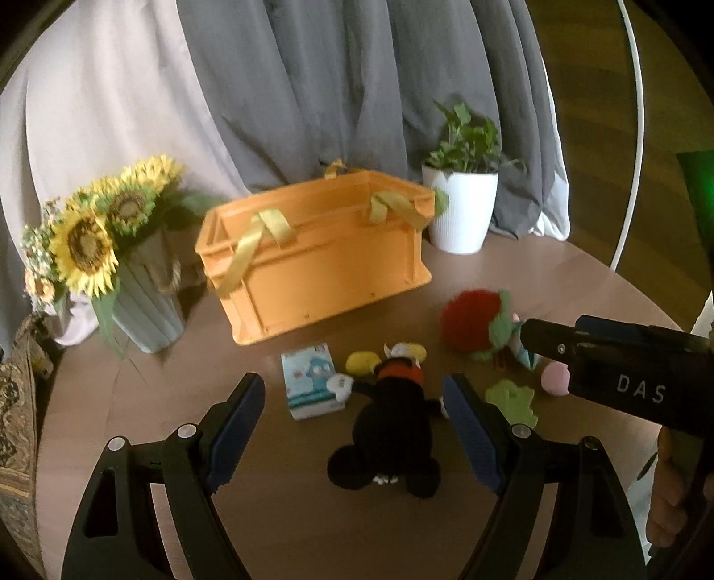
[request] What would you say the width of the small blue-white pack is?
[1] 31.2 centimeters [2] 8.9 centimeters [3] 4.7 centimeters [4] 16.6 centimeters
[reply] 3
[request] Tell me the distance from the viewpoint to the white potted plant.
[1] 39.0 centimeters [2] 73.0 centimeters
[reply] 1
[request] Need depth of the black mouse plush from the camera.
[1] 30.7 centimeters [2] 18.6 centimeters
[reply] 2
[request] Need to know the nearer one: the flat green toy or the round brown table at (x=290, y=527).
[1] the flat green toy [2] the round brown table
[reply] 2
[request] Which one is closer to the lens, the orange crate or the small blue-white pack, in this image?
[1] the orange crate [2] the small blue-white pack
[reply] 2
